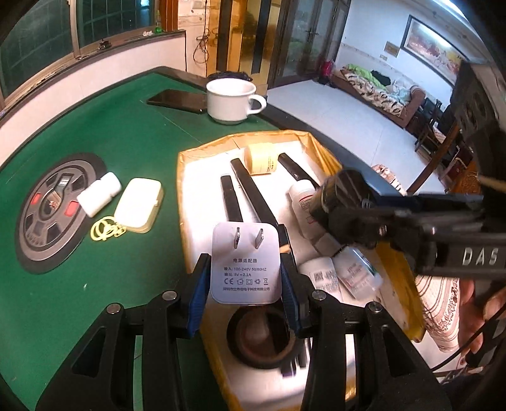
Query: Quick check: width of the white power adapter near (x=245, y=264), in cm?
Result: 3.9 cm
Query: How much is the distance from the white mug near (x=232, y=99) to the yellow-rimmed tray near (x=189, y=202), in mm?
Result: 194 mm
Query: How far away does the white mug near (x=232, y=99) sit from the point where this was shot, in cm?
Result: 29.0 cm
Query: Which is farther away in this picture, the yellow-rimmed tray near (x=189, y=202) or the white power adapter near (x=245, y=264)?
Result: the yellow-rimmed tray
